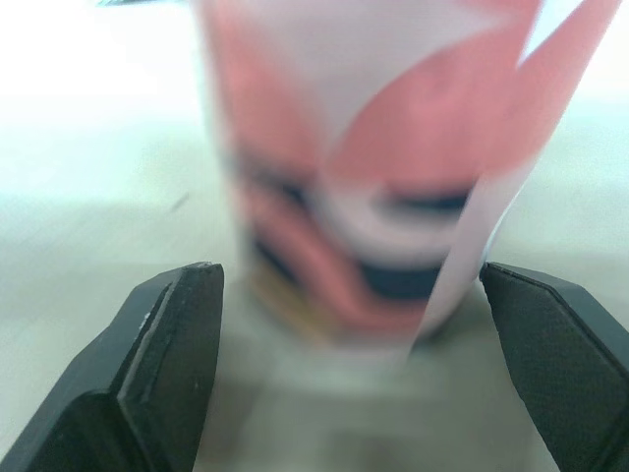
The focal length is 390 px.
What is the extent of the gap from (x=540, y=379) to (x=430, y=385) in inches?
0.91

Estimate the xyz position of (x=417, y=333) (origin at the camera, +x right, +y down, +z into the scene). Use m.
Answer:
(0.025, 0.023, 0.094)

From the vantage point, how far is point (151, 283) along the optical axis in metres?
0.075

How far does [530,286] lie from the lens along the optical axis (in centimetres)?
7.9

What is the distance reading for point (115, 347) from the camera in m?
0.060

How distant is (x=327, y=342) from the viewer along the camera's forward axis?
0.313 feet

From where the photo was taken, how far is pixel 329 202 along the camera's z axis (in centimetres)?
6.6

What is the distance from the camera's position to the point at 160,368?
0.060 m

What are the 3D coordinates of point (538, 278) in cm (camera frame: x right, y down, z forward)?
(4.6, 0.8, 7.9)

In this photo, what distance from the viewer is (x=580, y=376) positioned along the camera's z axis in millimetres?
65

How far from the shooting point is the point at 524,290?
0.081 meters

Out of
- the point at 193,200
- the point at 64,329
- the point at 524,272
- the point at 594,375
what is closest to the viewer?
the point at 594,375

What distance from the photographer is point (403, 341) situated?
9.4cm

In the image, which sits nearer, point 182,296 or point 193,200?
point 182,296

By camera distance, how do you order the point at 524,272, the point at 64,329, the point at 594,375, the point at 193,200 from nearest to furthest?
the point at 594,375, the point at 524,272, the point at 64,329, the point at 193,200

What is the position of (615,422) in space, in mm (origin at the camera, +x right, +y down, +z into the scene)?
(47, 29, 60)

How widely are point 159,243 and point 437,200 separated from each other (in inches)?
3.63

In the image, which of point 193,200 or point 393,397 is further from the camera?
point 193,200

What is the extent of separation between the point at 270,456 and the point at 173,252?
67mm

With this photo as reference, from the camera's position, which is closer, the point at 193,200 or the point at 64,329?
the point at 64,329

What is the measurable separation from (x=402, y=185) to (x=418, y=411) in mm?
54

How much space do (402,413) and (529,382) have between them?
28 millimetres
